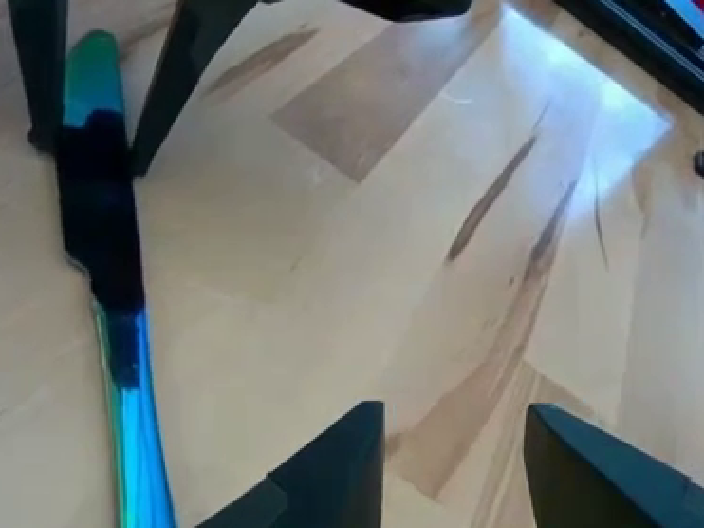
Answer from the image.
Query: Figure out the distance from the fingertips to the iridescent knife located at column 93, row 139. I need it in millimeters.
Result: 152
